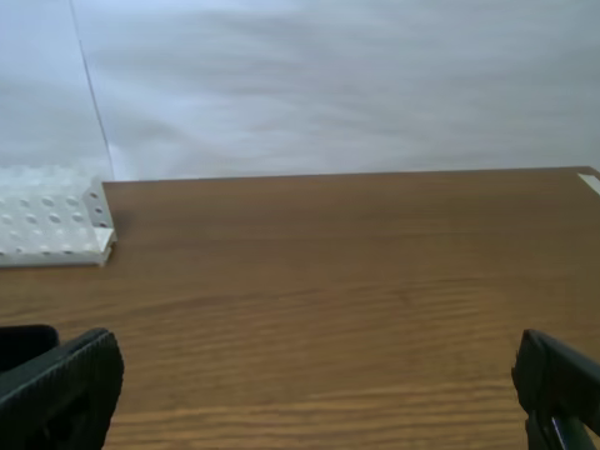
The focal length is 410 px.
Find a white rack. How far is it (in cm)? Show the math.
Location: (14, 216)
Edges: (13, 166), (18, 265)
Size in pixels = √((18 − 13)² + (265 − 166)²) = 99 px
Physical size ≈ 10.3 cm
Distance = focal length × physical size / size in pixels = 410 × 10.3 / 99 = 42.7 cm
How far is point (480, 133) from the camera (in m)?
0.632
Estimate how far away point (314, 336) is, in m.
0.363
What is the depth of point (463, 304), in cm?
40.4
